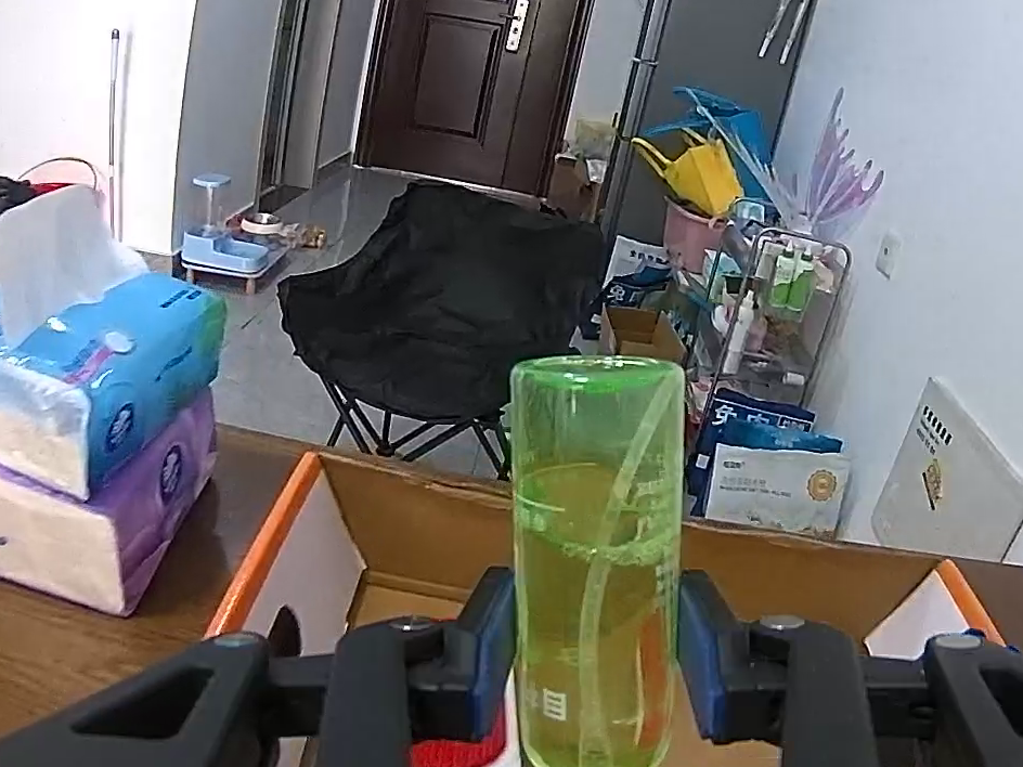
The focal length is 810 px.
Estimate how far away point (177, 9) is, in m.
2.092
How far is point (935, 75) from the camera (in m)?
1.602
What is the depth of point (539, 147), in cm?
446.0
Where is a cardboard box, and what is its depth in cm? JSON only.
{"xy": [344, 533], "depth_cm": 37.5}
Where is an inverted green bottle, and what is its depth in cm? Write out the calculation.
Pixel: (596, 564)
Endpoints: (515, 581), (678, 581)
Span in the image = 678 - 515 = 163 px
Actual span ≈ 2.8 cm
Distance from the camera = focal length * actual span / span in the image = 810 * 2.8 / 163 = 13.9 cm
